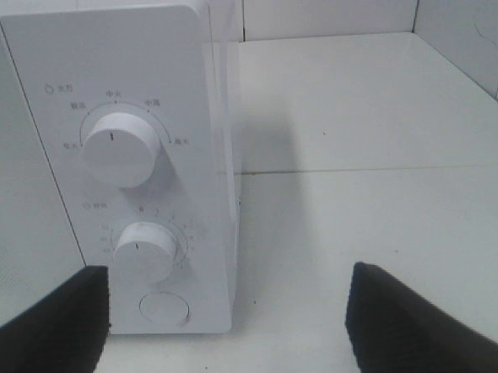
**Based on the hand-eye camera, up or down to aim at the button?**
down

**Hey, is the hand aimed at the microwave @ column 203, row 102 to within about 0.6 in? Reply YES or NO.**
NO

**How far forward must the end effector still travel before its fingertips come level with the microwave? A rough figure will do.**
4 in

**Measured only along the gripper's pointing direction, how far away from the fingertips is the button? A rough figure will do.**
6 in

